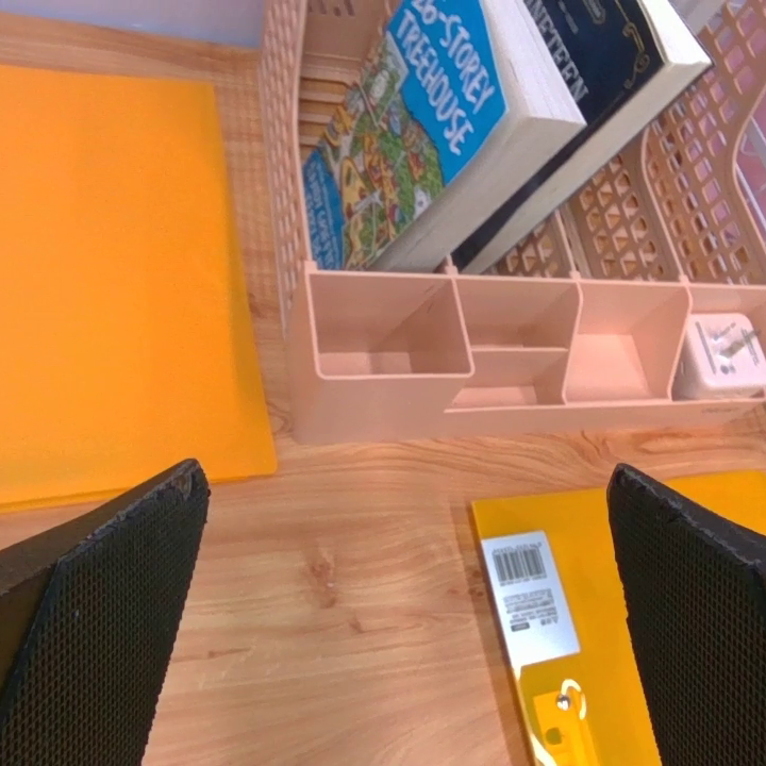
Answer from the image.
**Looking at the gripper, is the book at (458, 115) off to its left or its right?**
right

**Relative to where the hand is now, is the barcode label at (519, 565) left or right?**
right

**How long is a straight line from the fingertips to the pink plastic organizer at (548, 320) in m? No need to be exact.**
0.30 m

**How far past the fingertips, in the pointing direction, is the barcode label at (519, 565) in m? No need to be exact.**
0.10 m

**Please tell me the depth of the book at (458, 115) as seen from the camera. Answer in m. No need to be exact.**
0.33 m

